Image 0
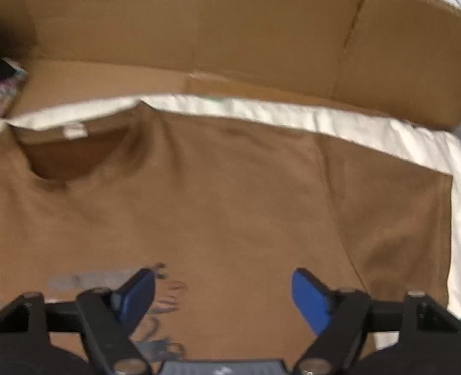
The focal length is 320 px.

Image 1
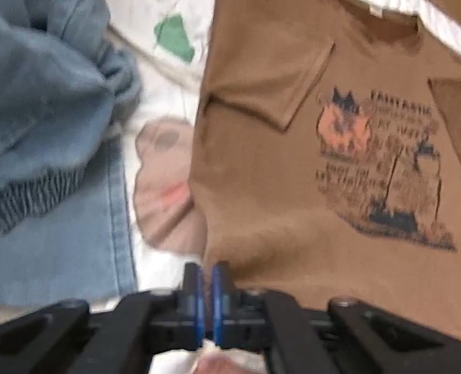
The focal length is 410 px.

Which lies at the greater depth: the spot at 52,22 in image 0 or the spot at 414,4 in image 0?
spot at 52,22 in image 0
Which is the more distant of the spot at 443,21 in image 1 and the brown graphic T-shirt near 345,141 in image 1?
spot at 443,21 in image 1
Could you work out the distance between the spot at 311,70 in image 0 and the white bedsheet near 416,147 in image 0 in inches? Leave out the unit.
7.2
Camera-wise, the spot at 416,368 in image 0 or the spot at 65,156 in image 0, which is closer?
spot at 416,368 in image 0
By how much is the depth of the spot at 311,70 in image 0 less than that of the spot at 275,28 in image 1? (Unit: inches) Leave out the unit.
5.2
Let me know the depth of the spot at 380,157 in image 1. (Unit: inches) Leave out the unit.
20.2
